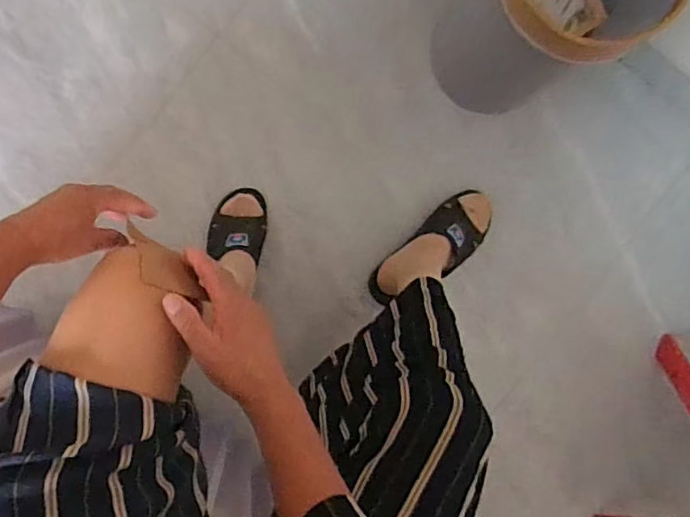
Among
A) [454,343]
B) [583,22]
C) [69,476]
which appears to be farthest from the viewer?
[583,22]

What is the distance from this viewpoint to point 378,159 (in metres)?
0.978

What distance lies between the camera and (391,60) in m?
0.964

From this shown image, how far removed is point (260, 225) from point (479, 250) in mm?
390

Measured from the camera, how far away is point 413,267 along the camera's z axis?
3.025 feet

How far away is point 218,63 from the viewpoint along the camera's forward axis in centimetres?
94.6

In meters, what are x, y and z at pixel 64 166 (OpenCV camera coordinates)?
(-0.482, -0.159, 0.884)

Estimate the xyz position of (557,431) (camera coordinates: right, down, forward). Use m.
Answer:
(0.378, 0.321, 1.106)

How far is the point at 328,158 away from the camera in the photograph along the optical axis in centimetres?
97.0

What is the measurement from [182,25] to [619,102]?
2.544 ft

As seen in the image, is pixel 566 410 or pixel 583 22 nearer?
pixel 583 22

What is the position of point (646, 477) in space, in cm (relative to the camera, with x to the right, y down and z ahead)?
(47.4, 35.8, 99.8)

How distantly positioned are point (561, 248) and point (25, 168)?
93.4cm

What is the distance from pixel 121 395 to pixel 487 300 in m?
0.771

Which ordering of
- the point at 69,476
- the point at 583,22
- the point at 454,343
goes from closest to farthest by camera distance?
the point at 69,476
the point at 454,343
the point at 583,22

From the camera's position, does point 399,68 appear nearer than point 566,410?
Yes

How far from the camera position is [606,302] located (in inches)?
41.43

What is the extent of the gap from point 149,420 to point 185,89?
0.681 meters

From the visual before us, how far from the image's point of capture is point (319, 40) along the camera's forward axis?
3.158 ft

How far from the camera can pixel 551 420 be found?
3.654ft

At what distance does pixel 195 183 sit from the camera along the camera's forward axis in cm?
94.5

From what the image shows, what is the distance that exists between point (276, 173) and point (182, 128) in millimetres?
182

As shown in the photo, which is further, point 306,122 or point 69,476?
point 306,122
